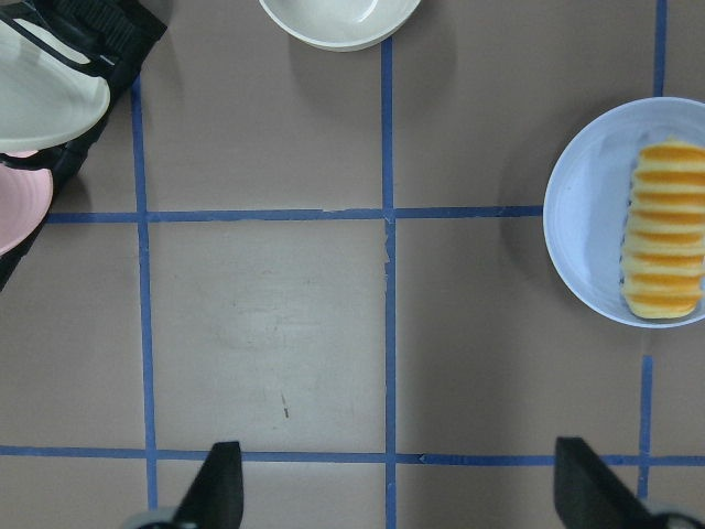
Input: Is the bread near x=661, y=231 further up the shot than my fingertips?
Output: Yes
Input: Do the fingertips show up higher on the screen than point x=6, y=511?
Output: Yes
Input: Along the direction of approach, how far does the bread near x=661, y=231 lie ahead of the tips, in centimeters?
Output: 28.3 cm
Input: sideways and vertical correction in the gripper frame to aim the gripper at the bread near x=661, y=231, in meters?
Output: Right: 0.245 m; up: 0.055 m
